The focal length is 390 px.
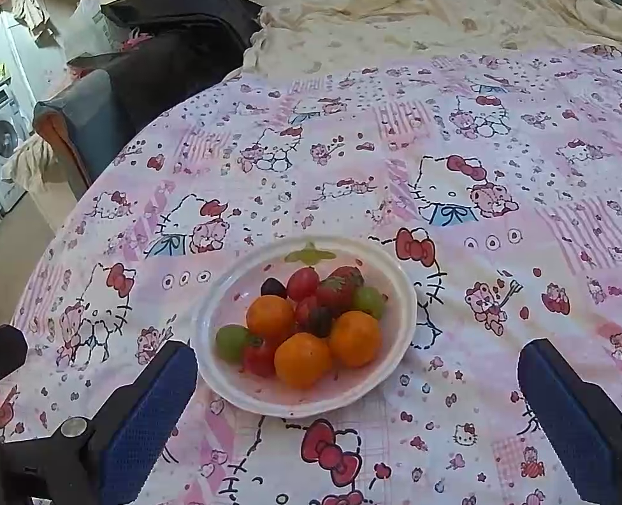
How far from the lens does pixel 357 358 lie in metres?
0.291

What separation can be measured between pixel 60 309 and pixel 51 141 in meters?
0.318

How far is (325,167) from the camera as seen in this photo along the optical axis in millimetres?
535

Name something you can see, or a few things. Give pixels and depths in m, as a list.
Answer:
- plate [220,299]: 0.372 m

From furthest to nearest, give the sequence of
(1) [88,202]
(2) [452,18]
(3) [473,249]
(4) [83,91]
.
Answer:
(2) [452,18] > (4) [83,91] > (1) [88,202] > (3) [473,249]

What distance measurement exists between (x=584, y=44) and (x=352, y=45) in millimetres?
647

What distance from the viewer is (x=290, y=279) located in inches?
14.58

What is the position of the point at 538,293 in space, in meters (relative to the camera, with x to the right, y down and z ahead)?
(0.187, 0.036, 0.286)

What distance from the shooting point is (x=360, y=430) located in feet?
0.855

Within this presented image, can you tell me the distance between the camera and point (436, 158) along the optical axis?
0.472 m

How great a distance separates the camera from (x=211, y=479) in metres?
0.247

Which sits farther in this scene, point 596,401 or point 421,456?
point 421,456

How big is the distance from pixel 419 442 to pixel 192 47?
1.184m

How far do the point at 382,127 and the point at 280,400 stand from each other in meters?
0.429

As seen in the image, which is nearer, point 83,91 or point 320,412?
point 320,412

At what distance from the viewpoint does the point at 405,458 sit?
233 millimetres

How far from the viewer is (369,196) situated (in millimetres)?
448

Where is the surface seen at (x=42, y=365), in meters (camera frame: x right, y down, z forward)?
(-0.292, 0.124, 0.338)
